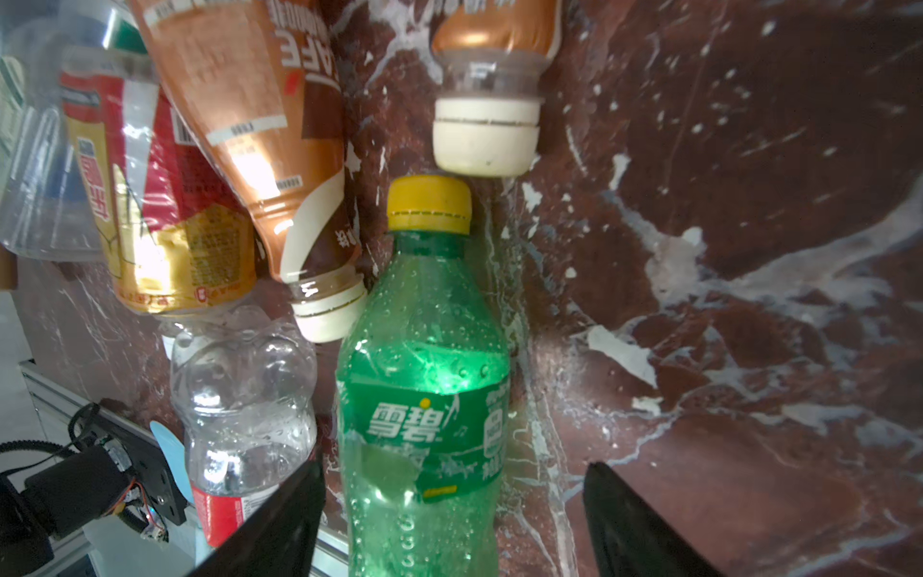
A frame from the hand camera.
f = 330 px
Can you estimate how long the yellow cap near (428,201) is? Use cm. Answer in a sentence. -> Judging from the image, the yellow cap near (428,201) is about 2.9 centimetres long.
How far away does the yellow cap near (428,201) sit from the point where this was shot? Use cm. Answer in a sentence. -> From the viewpoint of this photo, the yellow cap near (428,201) is 10.5 centimetres away.
